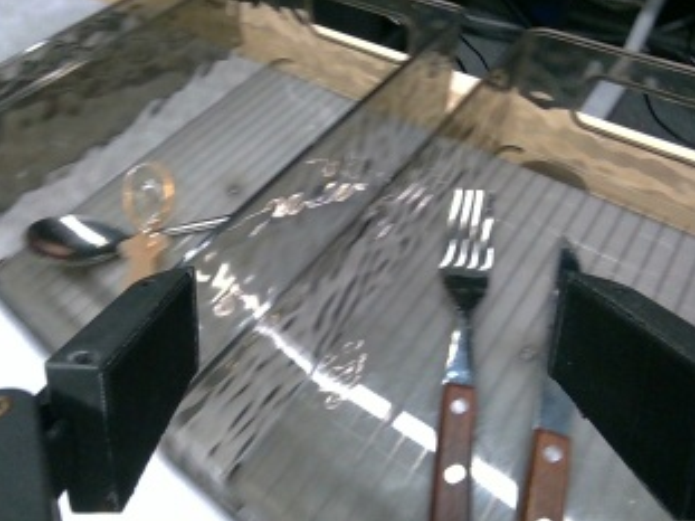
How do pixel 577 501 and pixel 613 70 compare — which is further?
pixel 613 70

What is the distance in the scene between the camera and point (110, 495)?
6.5 cm

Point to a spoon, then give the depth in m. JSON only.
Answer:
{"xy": [70, 238], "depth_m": 0.252}

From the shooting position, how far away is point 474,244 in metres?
0.262

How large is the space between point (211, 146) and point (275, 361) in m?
0.190

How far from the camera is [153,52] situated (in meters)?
0.306

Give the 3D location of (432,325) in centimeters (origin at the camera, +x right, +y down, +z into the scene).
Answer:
(4.0, 3.1, 23.4)

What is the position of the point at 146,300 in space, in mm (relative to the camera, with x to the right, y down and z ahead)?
(-34, 7, 79)

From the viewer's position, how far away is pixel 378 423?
0.208 meters

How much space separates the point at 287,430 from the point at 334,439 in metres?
0.021

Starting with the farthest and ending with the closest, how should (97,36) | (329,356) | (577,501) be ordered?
(97,36) > (329,356) > (577,501)

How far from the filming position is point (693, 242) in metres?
0.259

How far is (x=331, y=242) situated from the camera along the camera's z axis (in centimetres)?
17.3

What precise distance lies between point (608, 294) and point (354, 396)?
14.8 centimetres

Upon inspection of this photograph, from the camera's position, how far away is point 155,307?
0.077 m

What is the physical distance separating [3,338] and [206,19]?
0.820ft

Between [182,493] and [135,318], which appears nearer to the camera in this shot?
[135,318]

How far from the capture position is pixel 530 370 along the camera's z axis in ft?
0.720
